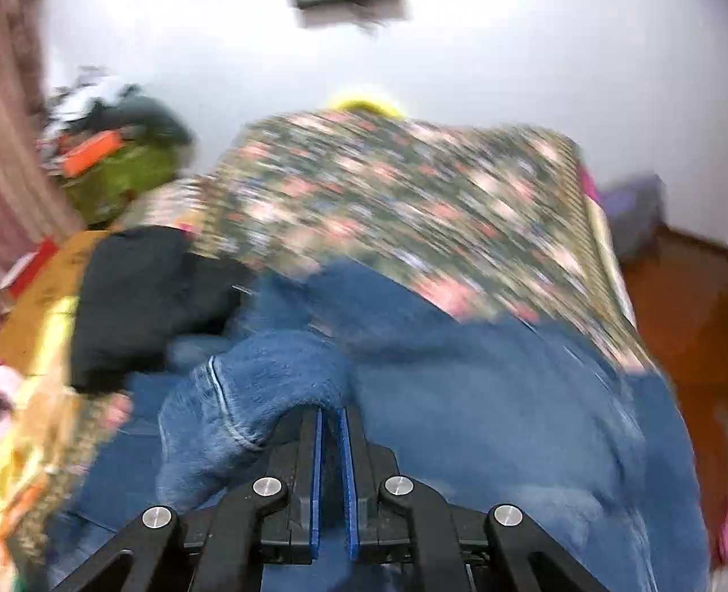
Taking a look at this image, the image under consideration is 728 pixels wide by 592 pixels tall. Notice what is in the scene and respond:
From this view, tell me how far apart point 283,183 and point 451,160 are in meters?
0.313

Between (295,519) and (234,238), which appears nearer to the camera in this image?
(295,519)

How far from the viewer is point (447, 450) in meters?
0.199

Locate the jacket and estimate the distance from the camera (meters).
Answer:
[506, 409], 0.221 meters

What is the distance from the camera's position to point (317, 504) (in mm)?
70

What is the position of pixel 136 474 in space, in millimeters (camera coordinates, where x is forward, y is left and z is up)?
(213, 183, -142)

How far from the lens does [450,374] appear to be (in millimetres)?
254

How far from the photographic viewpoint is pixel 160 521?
0.054 meters

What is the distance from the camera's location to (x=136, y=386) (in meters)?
0.306

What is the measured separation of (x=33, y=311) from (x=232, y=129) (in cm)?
121.0

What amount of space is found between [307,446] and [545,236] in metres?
0.556

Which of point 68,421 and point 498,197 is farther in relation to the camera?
point 498,197

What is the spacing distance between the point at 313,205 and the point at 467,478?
1.376 feet

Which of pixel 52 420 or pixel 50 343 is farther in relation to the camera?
pixel 50 343

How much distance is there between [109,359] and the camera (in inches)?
12.95

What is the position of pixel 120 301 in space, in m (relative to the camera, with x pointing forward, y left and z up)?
(0.393, 0.328, 0.000)

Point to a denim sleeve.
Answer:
(244, 392)

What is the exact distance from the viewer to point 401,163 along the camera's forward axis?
0.638 meters

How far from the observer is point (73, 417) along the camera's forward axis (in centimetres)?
34.7
